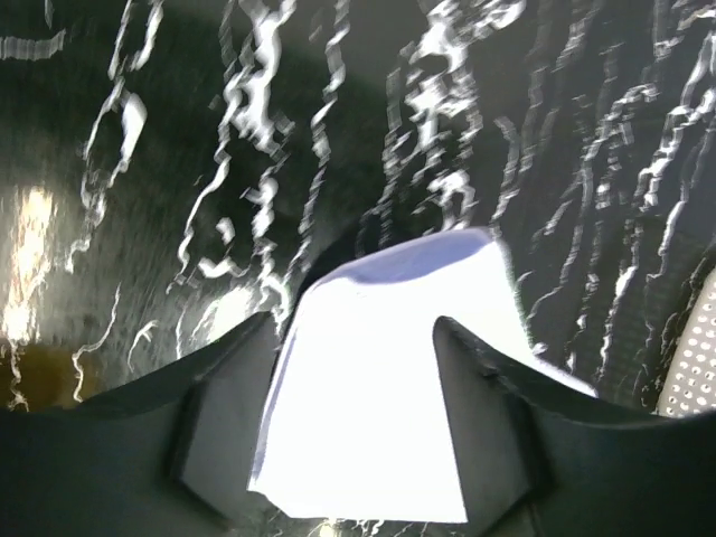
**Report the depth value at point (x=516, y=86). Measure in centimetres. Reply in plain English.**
From the viewpoint of this photo, point (x=516, y=86) is 28.1 cm away.

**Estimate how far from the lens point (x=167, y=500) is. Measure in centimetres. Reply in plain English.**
The estimated depth of point (x=167, y=500) from the camera is 7.3 cm.

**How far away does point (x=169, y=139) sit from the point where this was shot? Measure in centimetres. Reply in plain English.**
Point (x=169, y=139) lies at roughly 21.1 cm from the camera.

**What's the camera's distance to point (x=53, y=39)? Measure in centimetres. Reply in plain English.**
Point (x=53, y=39) sits 18.6 cm from the camera.

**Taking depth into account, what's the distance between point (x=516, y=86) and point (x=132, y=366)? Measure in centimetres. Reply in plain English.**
distance from point (x=516, y=86) to point (x=132, y=366) is roughly 28.3 cm

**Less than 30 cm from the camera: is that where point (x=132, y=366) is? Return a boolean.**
true

